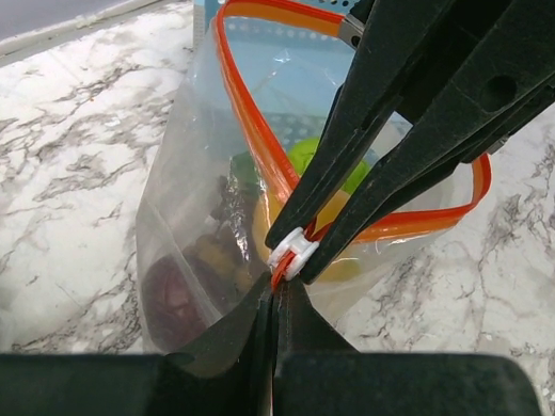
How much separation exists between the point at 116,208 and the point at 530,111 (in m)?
0.351

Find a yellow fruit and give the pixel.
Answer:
(268, 219)

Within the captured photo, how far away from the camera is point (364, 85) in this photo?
0.114 meters

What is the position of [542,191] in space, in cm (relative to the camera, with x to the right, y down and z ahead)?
(33.2, -2.1, 50.5)

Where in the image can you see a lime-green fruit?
(307, 156)

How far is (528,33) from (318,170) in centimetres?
6.2

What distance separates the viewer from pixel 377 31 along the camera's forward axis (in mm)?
109

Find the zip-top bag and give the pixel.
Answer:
(200, 181)

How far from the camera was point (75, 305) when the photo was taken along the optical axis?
34.0cm

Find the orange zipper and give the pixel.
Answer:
(242, 107)

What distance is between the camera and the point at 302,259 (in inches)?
5.20

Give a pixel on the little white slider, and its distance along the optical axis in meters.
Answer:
(291,257), 0.132 meters

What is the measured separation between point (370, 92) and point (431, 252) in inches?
13.77

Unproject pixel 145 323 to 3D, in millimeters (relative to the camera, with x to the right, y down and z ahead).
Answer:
(-106, 94, 338)

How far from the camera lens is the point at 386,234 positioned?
0.553ft

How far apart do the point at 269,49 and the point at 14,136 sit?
1.002 feet

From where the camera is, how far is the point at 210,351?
0.079 meters

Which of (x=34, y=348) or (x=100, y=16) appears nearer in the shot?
(x=34, y=348)

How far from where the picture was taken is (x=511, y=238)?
1.499 feet

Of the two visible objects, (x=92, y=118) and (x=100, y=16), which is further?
(x=100, y=16)

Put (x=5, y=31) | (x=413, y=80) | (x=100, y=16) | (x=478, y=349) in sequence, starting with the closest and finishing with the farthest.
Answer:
(x=413, y=80) < (x=478, y=349) < (x=5, y=31) < (x=100, y=16)

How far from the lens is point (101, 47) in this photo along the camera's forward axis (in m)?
0.503
